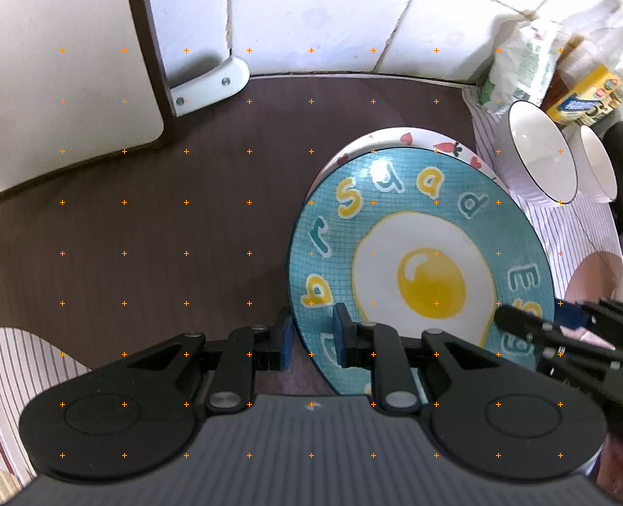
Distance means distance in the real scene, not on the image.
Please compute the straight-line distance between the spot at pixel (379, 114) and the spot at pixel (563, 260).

273 millimeters

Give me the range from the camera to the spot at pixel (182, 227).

196 millimeters

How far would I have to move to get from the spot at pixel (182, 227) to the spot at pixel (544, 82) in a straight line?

422 millimeters

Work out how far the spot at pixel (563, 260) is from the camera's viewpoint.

266 millimeters

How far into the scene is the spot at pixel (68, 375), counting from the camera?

157 millimeters

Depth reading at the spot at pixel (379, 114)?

250 millimeters

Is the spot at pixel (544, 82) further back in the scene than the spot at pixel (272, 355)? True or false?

true

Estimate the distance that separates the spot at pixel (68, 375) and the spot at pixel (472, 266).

313 millimeters

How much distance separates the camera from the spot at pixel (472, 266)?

198 millimeters

